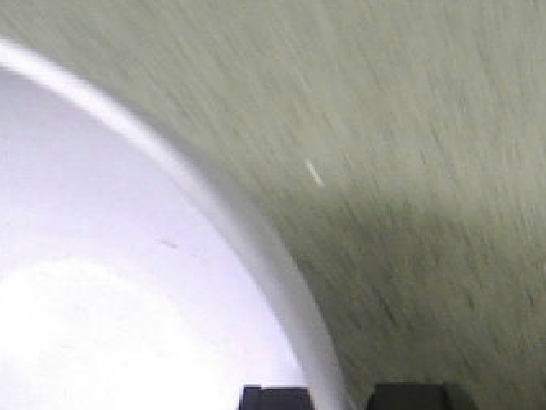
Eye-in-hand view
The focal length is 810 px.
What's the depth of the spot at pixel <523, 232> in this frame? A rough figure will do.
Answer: 12 inches.
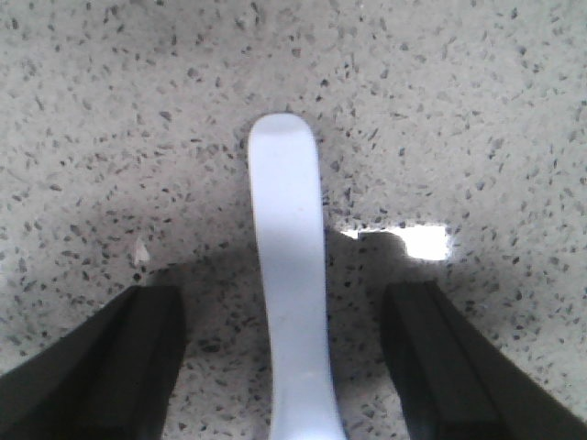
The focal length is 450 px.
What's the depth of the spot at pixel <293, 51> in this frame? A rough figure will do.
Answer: 5 inches.
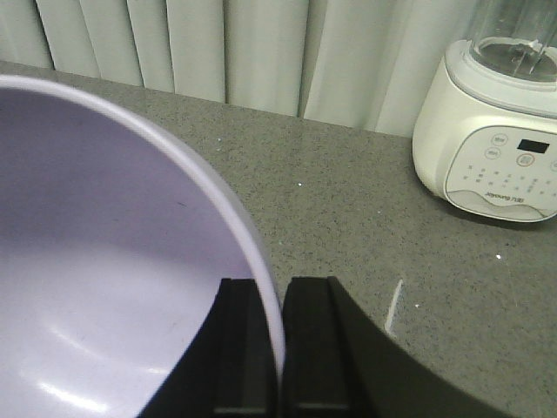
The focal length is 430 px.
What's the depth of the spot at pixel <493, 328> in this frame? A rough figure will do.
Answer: 18 inches.
